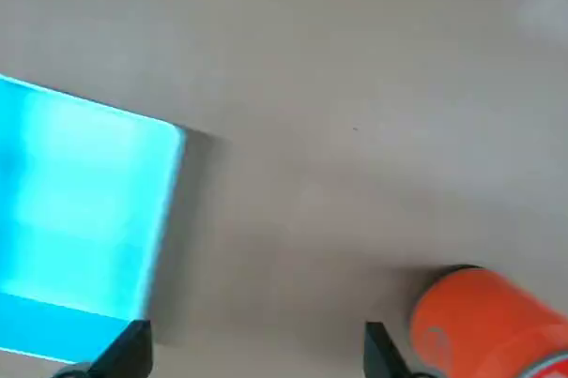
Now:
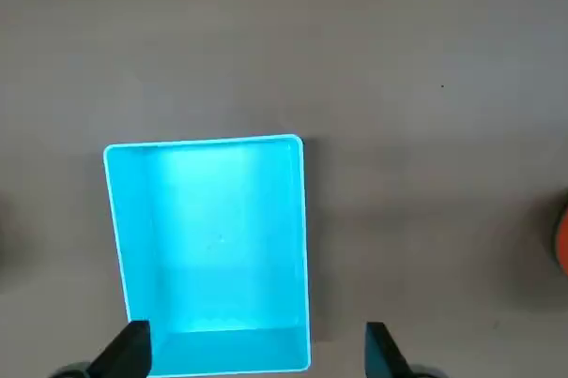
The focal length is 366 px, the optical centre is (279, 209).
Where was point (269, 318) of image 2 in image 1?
[113, 306]
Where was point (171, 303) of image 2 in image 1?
[6, 260]
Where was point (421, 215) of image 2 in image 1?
[298, 247]
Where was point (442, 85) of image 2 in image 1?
[355, 127]
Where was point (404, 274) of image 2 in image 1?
[265, 300]
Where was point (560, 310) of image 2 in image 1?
hidden
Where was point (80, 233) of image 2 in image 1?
out of view
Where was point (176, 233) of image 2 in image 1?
[33, 186]
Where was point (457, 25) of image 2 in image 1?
[386, 73]
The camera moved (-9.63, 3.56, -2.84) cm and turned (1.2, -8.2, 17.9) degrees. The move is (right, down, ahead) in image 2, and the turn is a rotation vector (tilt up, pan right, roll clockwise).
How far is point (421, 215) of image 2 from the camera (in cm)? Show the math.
Match in image 1: (298, 247)
Lens distortion: small
With the camera's turn undone = (298, 247) rotated by (-1.2, 8.2, -17.9) degrees = (363, 239)
Disparity in x = 363 − 421 = -58 px
Pixels from centre = 363 − 279 = 84 px
Depth = (focal length × move right − pixels from centre × move ahead) ÷ disparity = (366 × (-9.63) − 84 × (-2.84)) ÷ (-58) = (-3524.58 − (-238.56)) ÷ (-58) = -3286.02 ÷ (-58) = 56.7 cm
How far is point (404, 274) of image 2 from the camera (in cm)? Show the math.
Match in image 1: (265, 300)
Lens distortion: small
With the camera's turn undone = (265, 300) rotated by (-1.2, 8.2, -17.9) degrees = (347, 301)
Disparity in x = 347 − 404 = -57 px
Pixels from centre = 347 − 279 = 68 px
Depth = (focal length × move right − pixels from centre × move ahead) ÷ disparity = (366 × (-9.63) − 68 × (-2.84)) ÷ (-57) = (-3524.58 − (-193.12)) ÷ (-57) = -3331.46 ÷ (-57) = 58.4 cm
